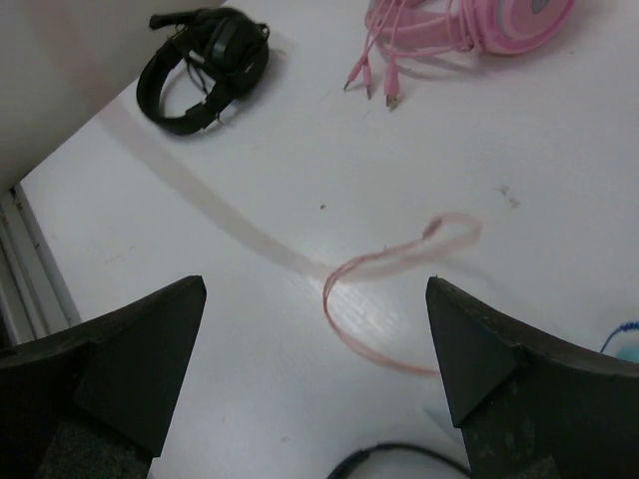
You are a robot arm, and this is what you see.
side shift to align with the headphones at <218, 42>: 4.9 in to the left
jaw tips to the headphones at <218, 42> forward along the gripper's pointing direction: 15.0 in
